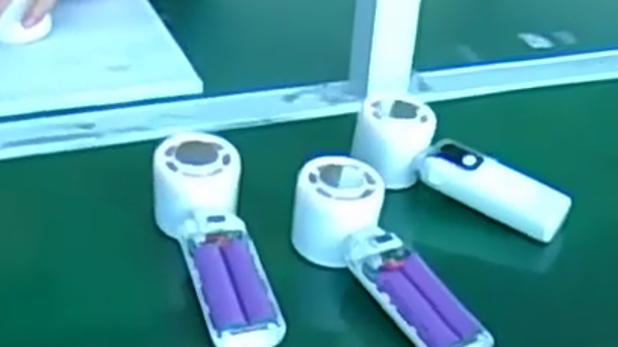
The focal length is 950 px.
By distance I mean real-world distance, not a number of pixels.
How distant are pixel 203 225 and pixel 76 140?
0.609 feet

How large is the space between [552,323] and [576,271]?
0.079 metres

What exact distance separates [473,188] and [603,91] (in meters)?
0.564

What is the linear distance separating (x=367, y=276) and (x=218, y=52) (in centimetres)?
57.6

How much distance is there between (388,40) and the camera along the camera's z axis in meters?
0.794

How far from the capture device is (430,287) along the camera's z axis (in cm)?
58.0

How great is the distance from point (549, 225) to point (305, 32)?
51.7cm

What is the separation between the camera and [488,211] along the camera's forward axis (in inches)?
27.03

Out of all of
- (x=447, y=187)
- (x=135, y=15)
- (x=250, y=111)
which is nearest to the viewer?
(x=447, y=187)

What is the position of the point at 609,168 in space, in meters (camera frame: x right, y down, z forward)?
(0.384, -0.006, 1.209)

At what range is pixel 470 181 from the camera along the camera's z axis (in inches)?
27.20

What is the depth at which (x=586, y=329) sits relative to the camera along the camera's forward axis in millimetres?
1246

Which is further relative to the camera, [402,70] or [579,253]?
[579,253]

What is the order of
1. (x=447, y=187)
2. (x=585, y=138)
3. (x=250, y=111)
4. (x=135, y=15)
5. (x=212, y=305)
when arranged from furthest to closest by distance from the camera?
(x=585, y=138) > (x=135, y=15) > (x=250, y=111) > (x=447, y=187) > (x=212, y=305)

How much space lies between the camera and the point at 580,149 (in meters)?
1.233

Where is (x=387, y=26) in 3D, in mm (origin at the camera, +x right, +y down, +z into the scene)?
(65, -122, 789)

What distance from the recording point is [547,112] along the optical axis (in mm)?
1233

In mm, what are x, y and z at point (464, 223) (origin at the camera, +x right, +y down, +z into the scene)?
(117, 38, 716)

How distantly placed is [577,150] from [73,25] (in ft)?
2.213

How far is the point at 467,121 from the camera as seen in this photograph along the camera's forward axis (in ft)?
4.140

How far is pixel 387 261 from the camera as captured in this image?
0.593m

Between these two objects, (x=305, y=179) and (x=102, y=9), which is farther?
(x=102, y=9)
